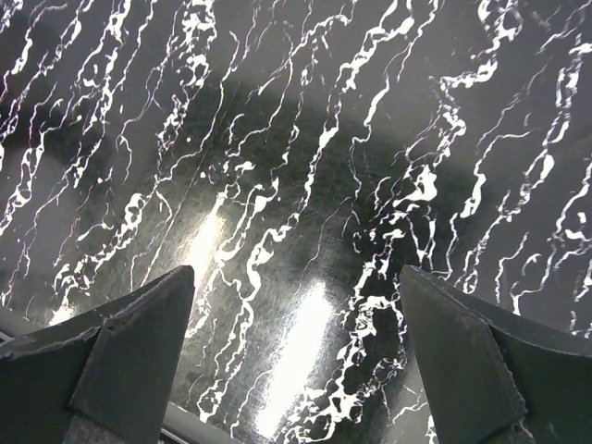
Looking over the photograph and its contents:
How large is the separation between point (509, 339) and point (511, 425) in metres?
0.017

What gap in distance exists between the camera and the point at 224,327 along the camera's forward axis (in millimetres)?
418

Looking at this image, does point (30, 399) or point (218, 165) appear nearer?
point (30, 399)

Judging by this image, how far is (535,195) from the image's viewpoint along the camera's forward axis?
38.9cm

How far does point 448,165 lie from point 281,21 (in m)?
0.267

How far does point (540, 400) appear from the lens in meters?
0.064

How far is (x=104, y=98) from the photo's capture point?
46.5 centimetres

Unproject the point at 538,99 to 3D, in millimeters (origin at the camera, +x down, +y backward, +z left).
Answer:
(-141, -398, -266)

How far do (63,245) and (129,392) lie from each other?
44.0 cm

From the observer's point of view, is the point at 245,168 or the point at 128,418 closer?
the point at 128,418

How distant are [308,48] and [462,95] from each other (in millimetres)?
188

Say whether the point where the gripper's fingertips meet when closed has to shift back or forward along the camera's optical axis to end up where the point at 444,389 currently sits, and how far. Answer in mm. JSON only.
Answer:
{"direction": "back", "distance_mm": 43}

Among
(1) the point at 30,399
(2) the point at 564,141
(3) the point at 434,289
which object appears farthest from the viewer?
(2) the point at 564,141

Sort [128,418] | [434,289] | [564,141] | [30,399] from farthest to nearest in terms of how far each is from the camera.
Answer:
1. [564,141]
2. [434,289]
3. [128,418]
4. [30,399]

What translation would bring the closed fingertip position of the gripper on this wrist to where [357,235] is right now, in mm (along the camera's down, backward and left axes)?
(-9, -260, -67)

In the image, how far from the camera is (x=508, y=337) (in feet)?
0.251

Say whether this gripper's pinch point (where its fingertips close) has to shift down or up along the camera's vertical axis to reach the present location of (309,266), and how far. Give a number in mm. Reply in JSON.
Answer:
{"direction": "down", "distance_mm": 27}

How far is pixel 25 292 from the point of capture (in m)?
0.454

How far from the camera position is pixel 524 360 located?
0.068 m

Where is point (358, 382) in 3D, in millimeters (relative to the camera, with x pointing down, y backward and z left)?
(171, -394, -64)

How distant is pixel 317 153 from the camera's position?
1.389 ft

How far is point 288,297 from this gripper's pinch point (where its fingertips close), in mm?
270

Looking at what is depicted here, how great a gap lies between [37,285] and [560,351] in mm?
545

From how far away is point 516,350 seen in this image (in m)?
0.071

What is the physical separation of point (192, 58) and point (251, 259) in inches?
10.41

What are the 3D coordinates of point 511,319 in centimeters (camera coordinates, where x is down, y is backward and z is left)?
(2.3, -8.9, -5.3)

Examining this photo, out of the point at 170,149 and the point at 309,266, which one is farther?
the point at 170,149
